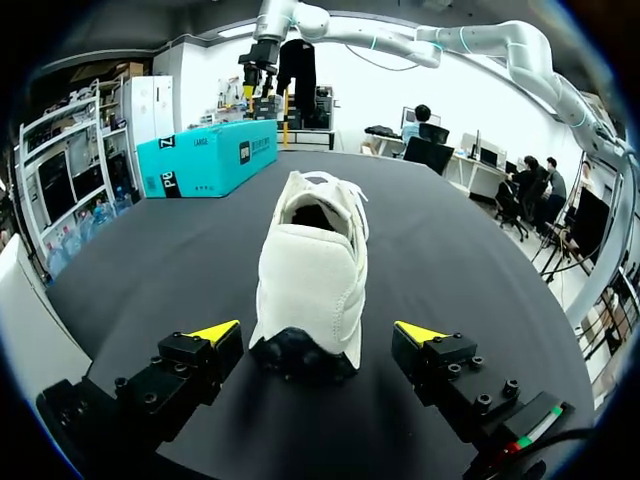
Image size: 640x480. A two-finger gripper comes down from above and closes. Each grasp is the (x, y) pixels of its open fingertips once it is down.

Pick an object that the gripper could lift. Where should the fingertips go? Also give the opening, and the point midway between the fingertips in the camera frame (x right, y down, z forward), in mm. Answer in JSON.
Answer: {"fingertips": [[262, 224], [370, 227]], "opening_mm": 86, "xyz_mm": [-1, -15, 164]}

